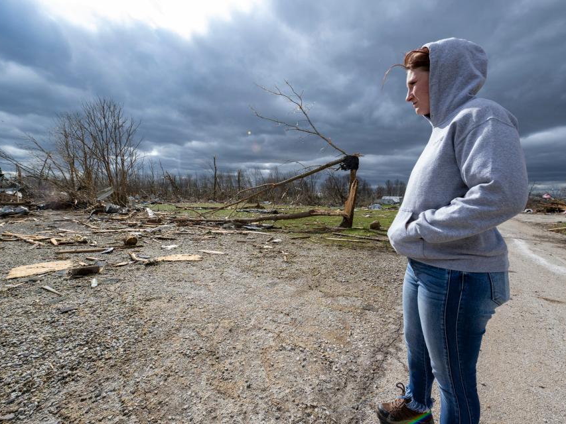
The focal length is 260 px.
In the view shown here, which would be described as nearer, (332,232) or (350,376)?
(350,376)

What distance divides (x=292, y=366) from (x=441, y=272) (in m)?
1.57

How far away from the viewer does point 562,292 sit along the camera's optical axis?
390 cm

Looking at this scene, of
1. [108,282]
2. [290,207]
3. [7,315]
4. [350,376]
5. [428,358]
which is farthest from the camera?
[290,207]

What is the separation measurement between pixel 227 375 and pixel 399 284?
3.16 m

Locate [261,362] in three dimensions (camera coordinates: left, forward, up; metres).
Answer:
(0.19, 2.25, -1.29)

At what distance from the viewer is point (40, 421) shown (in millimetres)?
1674

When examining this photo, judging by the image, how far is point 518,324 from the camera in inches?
114

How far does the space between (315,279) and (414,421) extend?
286cm

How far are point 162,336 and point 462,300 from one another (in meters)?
2.63

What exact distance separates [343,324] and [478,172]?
92.9 inches

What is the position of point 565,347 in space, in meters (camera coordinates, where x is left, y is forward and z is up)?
(-2.73, 2.47, -1.31)

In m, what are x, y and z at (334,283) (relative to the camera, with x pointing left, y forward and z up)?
(-0.85, 4.27, -1.17)

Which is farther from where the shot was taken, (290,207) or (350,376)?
(290,207)

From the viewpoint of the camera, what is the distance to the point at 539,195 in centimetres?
3914

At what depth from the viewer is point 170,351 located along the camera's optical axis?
7.84ft

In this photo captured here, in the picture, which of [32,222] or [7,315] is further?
[32,222]

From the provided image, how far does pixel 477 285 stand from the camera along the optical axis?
3.65 feet

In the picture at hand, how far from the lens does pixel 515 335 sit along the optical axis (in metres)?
2.69

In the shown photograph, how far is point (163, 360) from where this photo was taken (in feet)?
7.41

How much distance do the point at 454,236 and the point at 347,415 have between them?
1.45 m

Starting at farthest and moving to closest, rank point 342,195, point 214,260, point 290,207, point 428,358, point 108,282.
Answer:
point 290,207 > point 342,195 > point 214,260 > point 108,282 > point 428,358

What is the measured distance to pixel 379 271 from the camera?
4978mm
